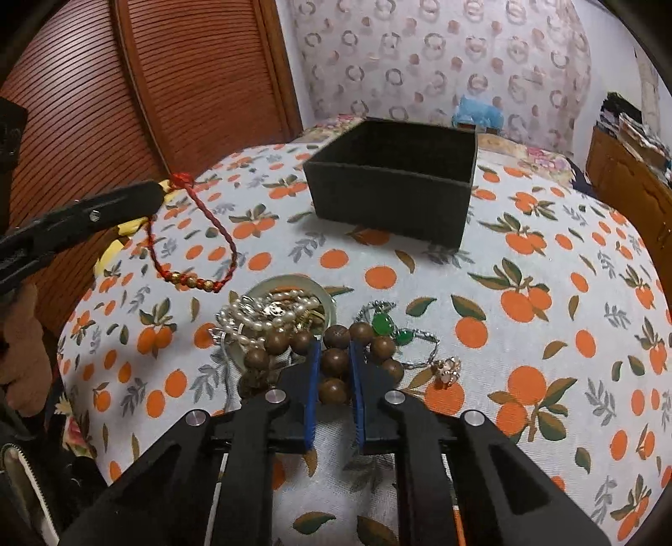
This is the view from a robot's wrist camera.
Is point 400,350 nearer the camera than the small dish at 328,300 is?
yep

